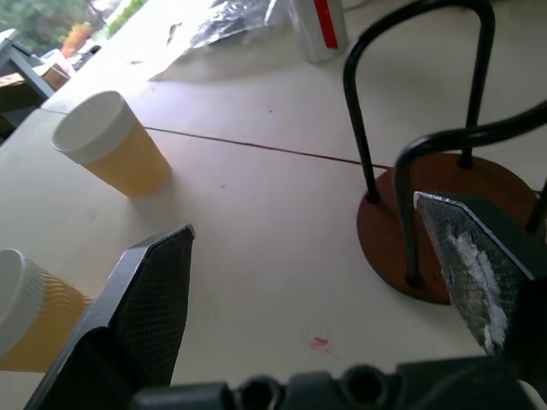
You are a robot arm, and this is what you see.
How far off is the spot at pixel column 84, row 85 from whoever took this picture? 0.555 metres.
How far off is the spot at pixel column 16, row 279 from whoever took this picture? 0.195 metres.
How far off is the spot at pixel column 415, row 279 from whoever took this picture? 0.183 metres.
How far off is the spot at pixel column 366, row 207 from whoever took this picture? 0.227 metres.
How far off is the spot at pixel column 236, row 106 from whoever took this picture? 0.357 metres.
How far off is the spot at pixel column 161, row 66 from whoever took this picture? 0.477 metres.
